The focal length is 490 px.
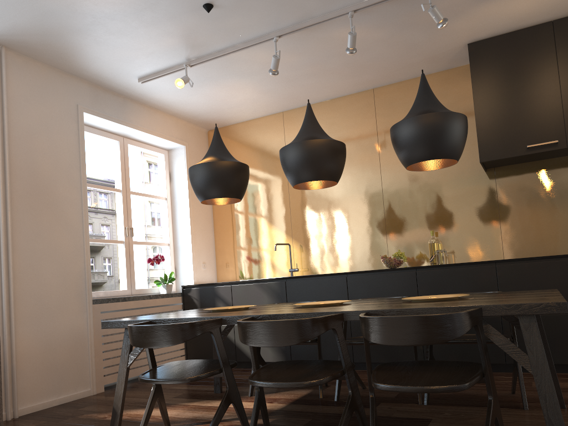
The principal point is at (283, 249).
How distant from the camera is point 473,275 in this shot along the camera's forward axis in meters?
3.97

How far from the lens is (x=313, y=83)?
16.0 ft

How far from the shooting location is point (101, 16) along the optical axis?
345 cm

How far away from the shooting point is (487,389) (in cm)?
202

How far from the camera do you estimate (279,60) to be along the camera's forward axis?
3912mm

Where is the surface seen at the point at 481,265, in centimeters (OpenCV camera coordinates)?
(159, 13, 396)

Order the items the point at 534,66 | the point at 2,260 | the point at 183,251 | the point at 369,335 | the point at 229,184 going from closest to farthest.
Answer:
the point at 369,335 < the point at 229,184 < the point at 2,260 < the point at 534,66 < the point at 183,251

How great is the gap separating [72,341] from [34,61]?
232cm

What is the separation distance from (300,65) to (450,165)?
2.22 metres

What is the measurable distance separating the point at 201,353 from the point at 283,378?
3.10 meters

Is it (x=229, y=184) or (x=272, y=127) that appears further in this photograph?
(x=272, y=127)

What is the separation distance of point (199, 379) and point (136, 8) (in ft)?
8.38

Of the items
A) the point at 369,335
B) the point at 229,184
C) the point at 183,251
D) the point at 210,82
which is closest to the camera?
the point at 369,335

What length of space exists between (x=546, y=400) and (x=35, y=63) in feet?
14.0

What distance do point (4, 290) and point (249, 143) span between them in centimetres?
318

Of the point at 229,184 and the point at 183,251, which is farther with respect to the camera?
the point at 183,251

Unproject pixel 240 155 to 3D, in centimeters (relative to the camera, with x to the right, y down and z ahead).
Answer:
(-52, -113, 587)

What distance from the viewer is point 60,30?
359cm

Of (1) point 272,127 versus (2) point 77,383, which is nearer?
(2) point 77,383

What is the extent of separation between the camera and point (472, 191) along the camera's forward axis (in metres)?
4.65

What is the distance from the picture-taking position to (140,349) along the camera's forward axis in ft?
9.68

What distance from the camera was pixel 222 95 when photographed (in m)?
5.03

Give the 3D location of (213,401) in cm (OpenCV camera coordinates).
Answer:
(-52, 112, 362)
